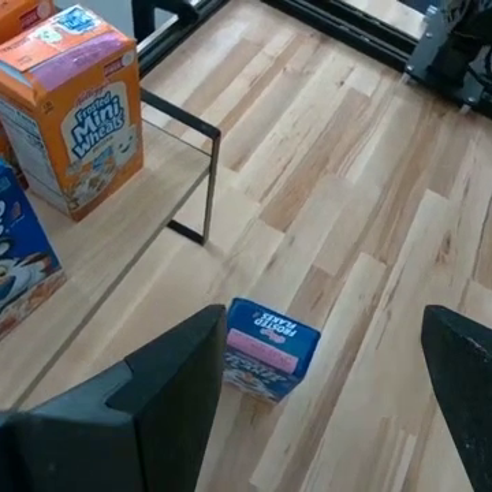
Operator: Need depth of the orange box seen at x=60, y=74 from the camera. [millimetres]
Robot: around 223 millimetres
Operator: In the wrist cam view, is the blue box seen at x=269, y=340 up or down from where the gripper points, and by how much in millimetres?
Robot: 120 millimetres down
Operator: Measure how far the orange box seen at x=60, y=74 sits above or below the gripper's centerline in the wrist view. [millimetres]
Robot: 63 millimetres up
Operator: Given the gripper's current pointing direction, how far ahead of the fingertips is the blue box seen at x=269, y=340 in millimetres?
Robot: around 188 millimetres
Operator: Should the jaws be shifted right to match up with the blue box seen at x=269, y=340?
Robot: no
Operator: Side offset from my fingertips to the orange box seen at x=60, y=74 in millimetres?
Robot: 127 millimetres left
